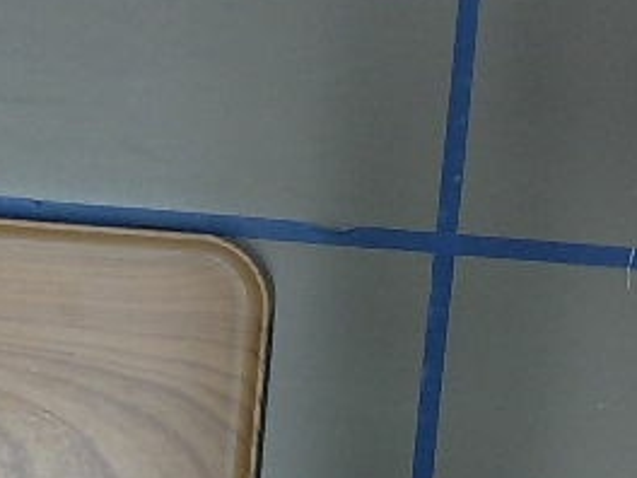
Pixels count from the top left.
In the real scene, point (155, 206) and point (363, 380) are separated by 0.128 m, point to point.
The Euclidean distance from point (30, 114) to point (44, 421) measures 0.144 m.
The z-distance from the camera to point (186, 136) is 0.523 m.
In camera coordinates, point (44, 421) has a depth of 0.516 m.
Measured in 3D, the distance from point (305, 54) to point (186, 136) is 0.067 m.
